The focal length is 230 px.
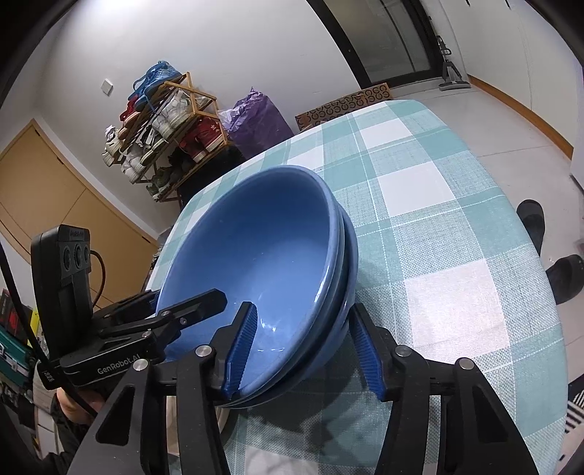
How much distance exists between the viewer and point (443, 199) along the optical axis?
19.6cm

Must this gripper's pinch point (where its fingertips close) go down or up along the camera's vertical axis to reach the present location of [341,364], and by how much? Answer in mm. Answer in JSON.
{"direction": "down", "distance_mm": 54}

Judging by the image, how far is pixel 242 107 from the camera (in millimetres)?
689

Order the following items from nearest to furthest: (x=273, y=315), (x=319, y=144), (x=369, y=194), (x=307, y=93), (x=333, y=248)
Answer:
(x=333, y=248) → (x=273, y=315) → (x=369, y=194) → (x=319, y=144) → (x=307, y=93)

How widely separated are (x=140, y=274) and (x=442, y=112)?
2.698 m

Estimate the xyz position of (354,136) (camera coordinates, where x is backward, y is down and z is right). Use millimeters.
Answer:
(-349, -205, 92)

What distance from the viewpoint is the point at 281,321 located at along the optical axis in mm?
176

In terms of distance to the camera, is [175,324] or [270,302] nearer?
[175,324]

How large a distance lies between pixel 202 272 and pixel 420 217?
0.724ft

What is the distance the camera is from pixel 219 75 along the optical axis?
2.601 ft

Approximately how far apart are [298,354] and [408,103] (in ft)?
1.539

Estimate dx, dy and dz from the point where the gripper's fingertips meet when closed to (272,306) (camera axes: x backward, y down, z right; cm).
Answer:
(-6.0, 0.9, -2.6)

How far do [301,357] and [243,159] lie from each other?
3.696ft

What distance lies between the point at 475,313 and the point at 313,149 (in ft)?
1.217

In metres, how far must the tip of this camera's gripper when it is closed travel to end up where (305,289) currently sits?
0.046

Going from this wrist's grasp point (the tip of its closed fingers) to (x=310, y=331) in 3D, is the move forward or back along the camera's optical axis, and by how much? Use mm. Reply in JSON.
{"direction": "back", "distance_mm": 42}

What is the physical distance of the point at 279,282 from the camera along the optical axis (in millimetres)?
195

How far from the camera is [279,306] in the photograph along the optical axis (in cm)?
18.5

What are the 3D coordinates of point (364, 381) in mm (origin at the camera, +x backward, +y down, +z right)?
(-148, 99, 48)

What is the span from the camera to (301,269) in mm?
184

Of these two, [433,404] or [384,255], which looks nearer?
[433,404]

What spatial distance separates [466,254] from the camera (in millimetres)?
156

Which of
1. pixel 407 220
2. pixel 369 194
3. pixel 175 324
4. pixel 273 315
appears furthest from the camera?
pixel 369 194

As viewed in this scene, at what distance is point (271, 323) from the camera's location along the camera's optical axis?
0.591 ft

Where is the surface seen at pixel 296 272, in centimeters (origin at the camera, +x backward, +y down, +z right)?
(-18.7, 1.6, -0.5)

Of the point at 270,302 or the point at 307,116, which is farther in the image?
the point at 307,116

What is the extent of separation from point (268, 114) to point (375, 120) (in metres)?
0.650
